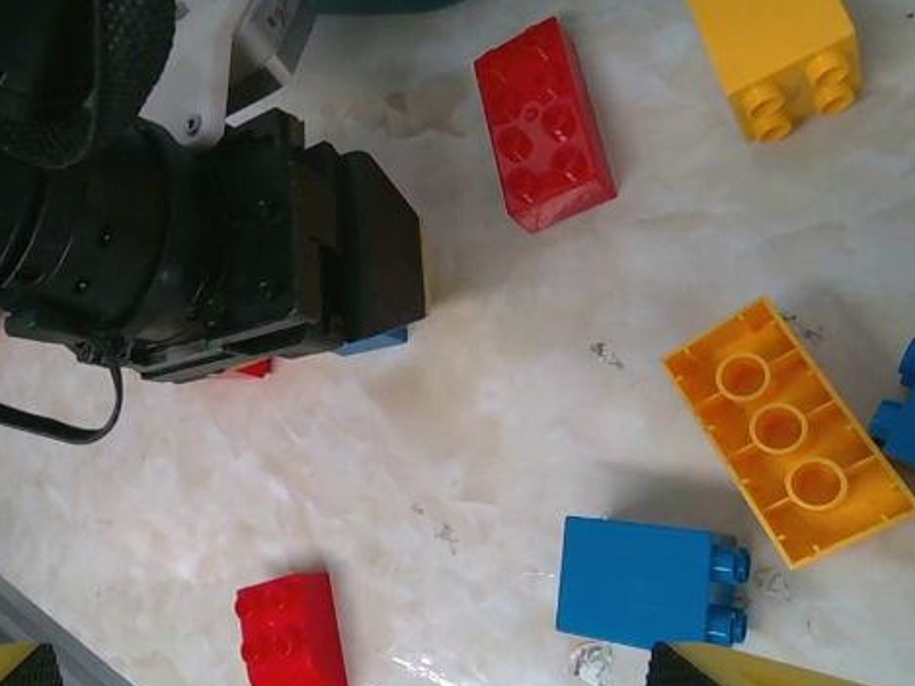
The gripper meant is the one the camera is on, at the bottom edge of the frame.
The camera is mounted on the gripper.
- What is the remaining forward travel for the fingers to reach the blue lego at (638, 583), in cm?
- 8.8 cm
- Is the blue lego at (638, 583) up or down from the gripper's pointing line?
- Down
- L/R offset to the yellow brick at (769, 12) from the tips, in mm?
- Right 111 mm
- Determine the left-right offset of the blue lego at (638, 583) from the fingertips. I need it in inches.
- Right 2.9 in
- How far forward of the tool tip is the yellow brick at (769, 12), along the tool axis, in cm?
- 15.7 cm
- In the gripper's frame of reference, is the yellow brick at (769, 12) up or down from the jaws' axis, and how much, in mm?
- Up 76 mm
